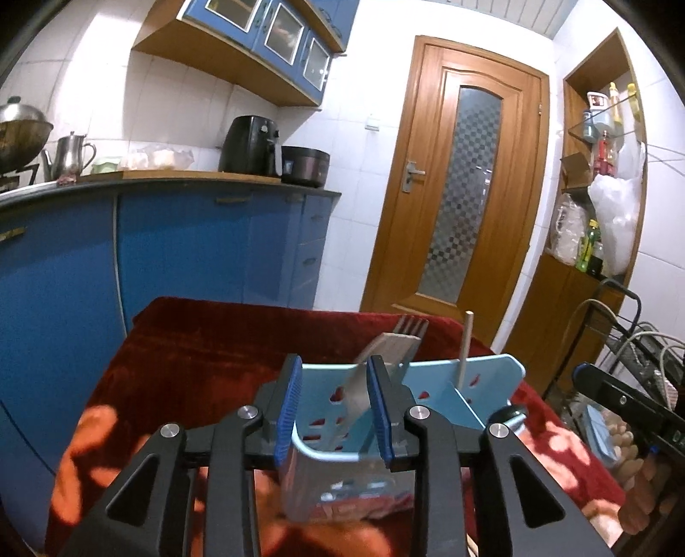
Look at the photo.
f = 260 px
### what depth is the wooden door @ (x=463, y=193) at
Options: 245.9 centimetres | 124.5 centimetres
124.5 centimetres

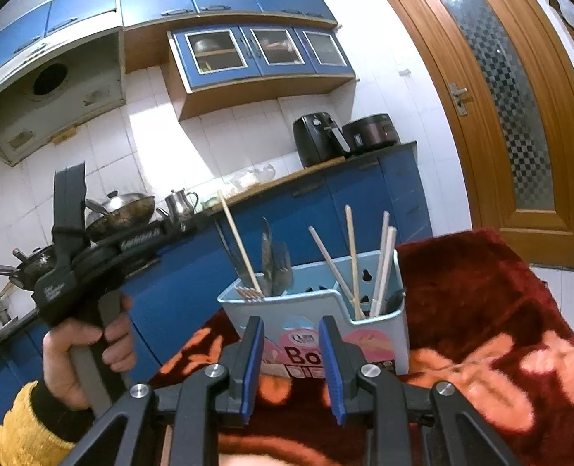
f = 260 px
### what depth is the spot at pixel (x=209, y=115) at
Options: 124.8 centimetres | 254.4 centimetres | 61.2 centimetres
124.8 centimetres

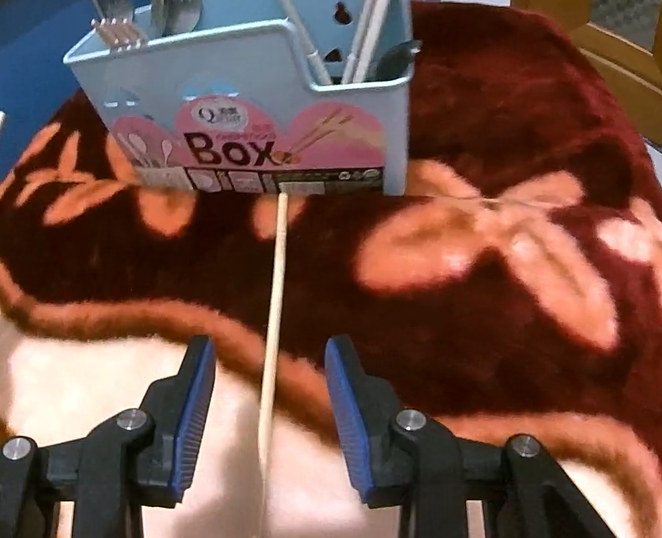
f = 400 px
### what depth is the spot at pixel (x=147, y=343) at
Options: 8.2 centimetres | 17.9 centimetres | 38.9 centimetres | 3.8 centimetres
17.9 centimetres

